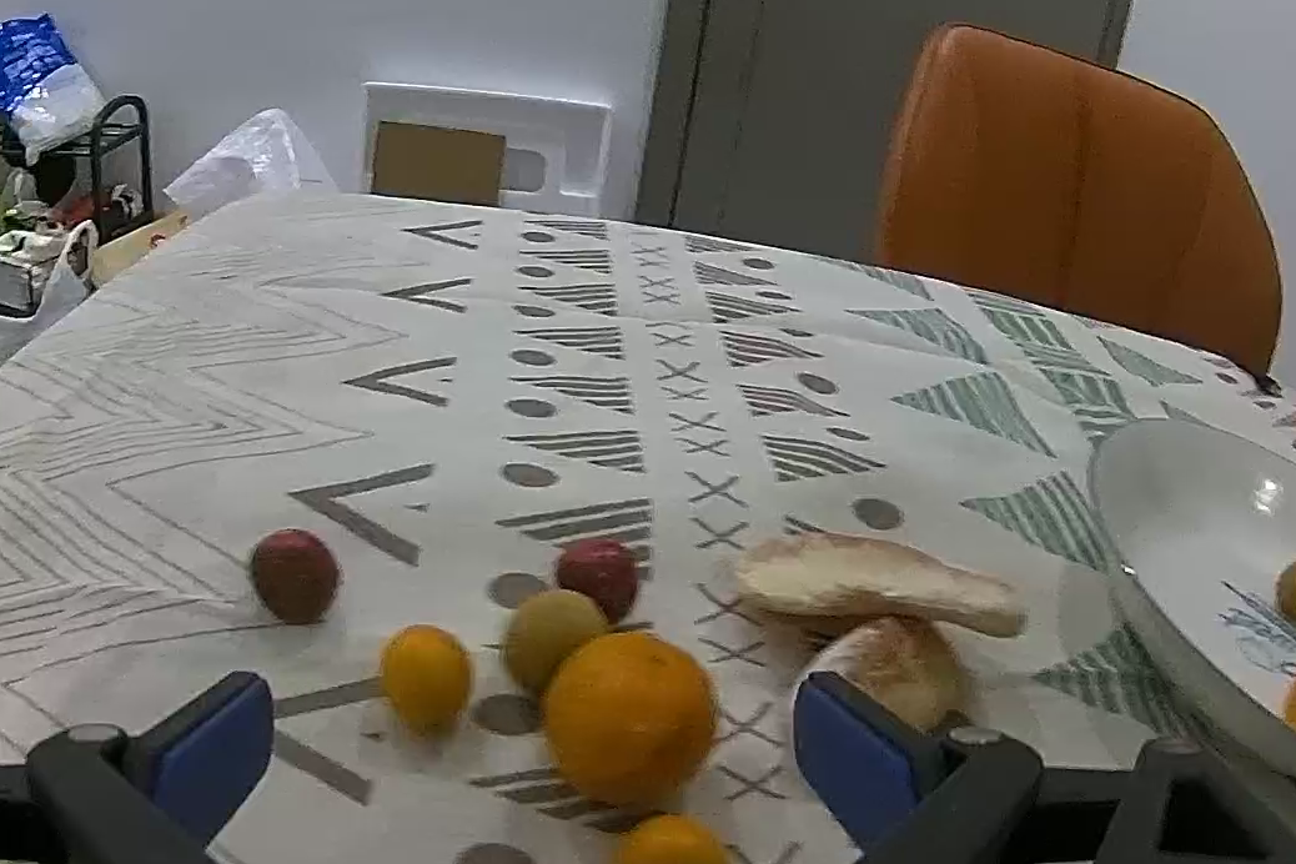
Prompt: Width of the orange fruit near (626, 709) please.
(a) 4.0 cm
(b) 7.6 cm
Response: a

Prompt: Give me the depth of the small brownish fruit near (294, 574).
(a) 24.5 cm
(b) 16.9 cm
Response: a

Prompt: Need to know the nearer one: the orange fruit near (626, 709) or the white plate near (1202, 512).
(a) the orange fruit
(b) the white plate
Response: a

